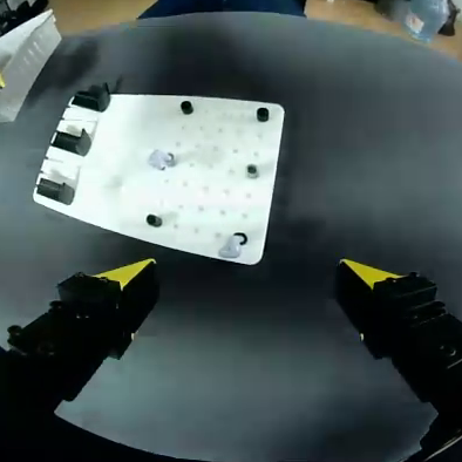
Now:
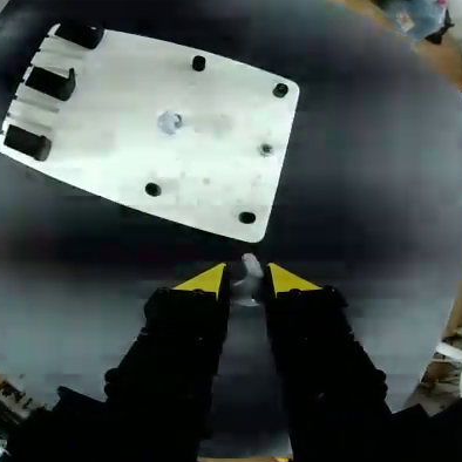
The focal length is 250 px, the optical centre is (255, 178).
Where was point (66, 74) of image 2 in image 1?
[79, 133]
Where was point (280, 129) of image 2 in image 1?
[268, 150]
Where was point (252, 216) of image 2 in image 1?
[247, 237]
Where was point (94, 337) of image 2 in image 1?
[110, 359]
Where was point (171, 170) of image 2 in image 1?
[171, 203]
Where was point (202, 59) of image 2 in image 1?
[188, 103]
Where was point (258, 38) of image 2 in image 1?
[240, 73]
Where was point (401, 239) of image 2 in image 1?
[431, 243]
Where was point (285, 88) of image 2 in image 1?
[266, 111]
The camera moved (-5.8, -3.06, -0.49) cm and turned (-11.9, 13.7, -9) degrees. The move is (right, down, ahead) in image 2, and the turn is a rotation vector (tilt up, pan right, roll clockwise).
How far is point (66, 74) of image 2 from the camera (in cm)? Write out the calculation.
Match in image 1: (79, 133)
Lens distortion: too large to triangulate
Depth ~ 17.7 cm
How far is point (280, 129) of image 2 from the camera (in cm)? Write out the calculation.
Match in image 1: (268, 150)
Lens distortion: small
With the camera's turn undone = (268, 150) rotated by (11.9, -13.7, 9) degrees = (216, 92)
Shift in x = 216 - 280 = -64 px
Pixels from centre = 216 - 255 = -39 px
Depth = (focal length * move right - pixels from centre * move ahead) / shift = (250 * (-5.8) - (-39) * (-0.49)) / (-64) = (-1450 - 19.11) / (-64) = -1469.11 / (-64) = 23.0 cm
